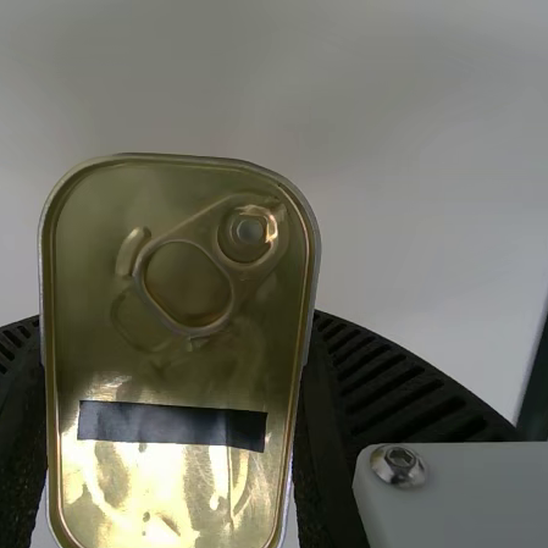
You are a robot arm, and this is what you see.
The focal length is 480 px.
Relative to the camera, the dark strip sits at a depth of 0.10 m.
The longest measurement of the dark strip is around 0.04 m.
